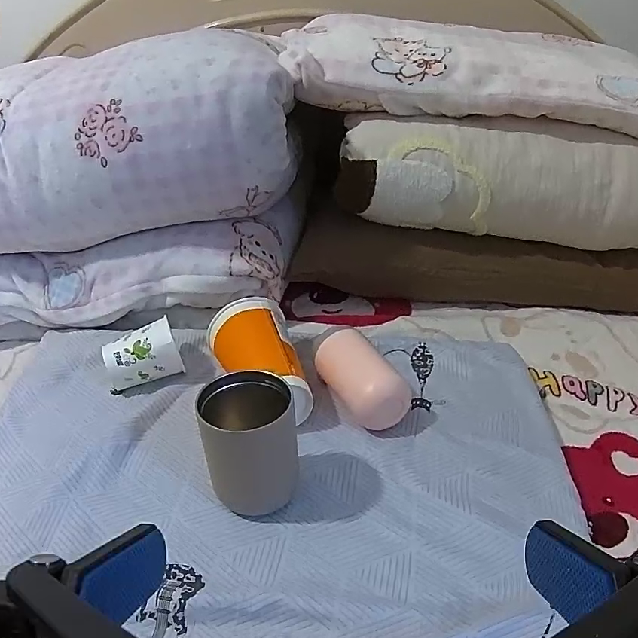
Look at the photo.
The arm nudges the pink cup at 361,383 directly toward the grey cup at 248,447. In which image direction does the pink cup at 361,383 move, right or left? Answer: left
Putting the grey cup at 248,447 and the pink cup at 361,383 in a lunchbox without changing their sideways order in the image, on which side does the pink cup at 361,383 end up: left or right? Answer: right
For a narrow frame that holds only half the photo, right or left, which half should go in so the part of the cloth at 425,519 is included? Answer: right
